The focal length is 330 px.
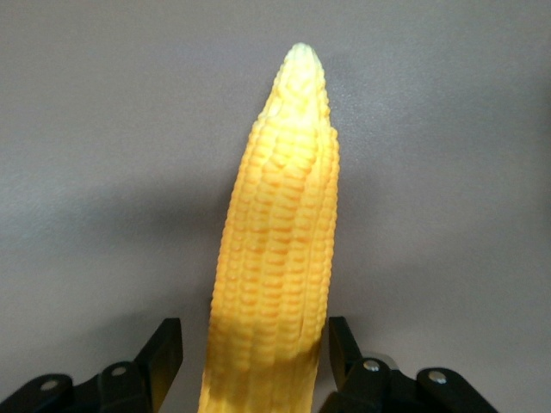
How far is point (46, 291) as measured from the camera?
15.9 cm

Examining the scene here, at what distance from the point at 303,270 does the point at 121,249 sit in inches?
3.46

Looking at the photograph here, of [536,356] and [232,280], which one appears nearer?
[232,280]

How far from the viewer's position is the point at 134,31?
14.4 centimetres

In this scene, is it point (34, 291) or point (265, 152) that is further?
point (34, 291)

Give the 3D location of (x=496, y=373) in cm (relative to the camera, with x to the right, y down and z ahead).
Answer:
(11.2, 8.5, 16.9)

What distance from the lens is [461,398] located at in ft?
0.303

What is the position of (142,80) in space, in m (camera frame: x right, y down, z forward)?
(-0.060, -0.056, 0.147)

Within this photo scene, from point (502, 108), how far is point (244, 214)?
12.7cm

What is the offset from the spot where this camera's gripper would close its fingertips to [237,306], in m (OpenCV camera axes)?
(-0.005, -0.021, -0.035)

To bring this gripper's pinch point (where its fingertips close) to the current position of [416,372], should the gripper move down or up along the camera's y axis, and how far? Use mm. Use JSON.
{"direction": "down", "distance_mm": 25}

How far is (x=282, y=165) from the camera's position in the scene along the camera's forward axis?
12.9cm

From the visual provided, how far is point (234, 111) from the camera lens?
14.9 centimetres

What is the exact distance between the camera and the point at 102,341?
163 millimetres

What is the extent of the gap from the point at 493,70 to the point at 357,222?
0.092 meters

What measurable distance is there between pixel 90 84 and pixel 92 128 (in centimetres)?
1.9

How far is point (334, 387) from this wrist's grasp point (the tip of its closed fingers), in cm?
5.0

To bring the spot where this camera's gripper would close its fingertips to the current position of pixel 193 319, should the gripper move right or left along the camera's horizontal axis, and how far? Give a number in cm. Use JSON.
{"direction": "left", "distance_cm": 3.1}

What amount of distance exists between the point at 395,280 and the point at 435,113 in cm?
8.0

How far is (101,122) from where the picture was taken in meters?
0.149

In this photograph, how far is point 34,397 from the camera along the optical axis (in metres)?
0.096

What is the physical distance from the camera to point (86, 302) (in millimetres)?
160

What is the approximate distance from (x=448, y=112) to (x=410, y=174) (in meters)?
0.032

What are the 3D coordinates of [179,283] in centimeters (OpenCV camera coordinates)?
(-4.7, 3.6, 15.9)
